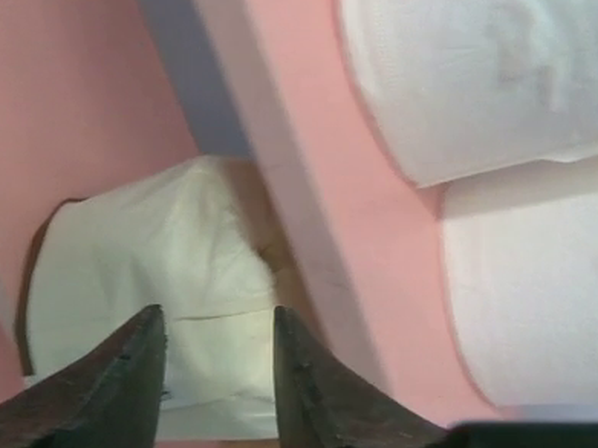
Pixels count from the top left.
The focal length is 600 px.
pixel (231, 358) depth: 20.1 cm
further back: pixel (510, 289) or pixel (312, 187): pixel (510, 289)
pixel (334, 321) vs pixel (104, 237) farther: pixel (104, 237)
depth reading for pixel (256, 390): 20.3 cm
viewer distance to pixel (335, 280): 18.6 cm
